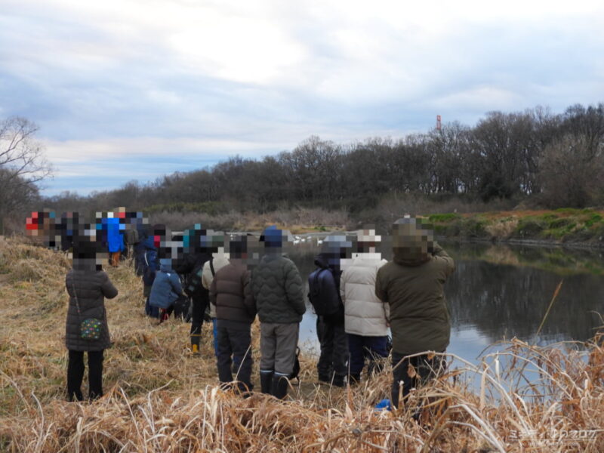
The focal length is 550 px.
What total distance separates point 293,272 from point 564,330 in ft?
25.6

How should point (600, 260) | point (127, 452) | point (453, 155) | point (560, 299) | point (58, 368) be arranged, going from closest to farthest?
1. point (127, 452)
2. point (58, 368)
3. point (560, 299)
4. point (600, 260)
5. point (453, 155)

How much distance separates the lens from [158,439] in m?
2.92

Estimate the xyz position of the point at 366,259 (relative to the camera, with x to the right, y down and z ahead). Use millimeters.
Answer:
(566, 288, 4852)

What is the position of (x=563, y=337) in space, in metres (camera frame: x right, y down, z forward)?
(4.64, 1.96, 9.82)

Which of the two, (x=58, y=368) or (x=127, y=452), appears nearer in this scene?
(x=127, y=452)

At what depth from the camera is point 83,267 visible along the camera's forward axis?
441cm

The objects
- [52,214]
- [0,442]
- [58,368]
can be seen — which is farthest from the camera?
[52,214]

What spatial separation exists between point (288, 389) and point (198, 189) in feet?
209

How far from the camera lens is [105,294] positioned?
4.43 m

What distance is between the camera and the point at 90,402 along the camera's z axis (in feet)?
13.8

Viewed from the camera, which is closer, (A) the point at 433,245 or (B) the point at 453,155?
(A) the point at 433,245

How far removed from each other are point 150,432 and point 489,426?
1.83 m

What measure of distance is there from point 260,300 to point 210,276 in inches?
43.4

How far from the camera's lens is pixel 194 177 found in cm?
6988

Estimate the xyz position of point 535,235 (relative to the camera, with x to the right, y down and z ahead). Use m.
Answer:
(12.39, 0.46, 29.34)

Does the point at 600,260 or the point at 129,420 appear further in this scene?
the point at 600,260

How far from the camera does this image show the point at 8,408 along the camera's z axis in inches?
175

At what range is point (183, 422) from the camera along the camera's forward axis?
3.10m

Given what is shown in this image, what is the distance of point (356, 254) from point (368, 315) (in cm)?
55

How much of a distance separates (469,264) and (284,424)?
1898 centimetres

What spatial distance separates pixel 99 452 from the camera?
3094 mm

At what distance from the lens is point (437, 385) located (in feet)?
8.96
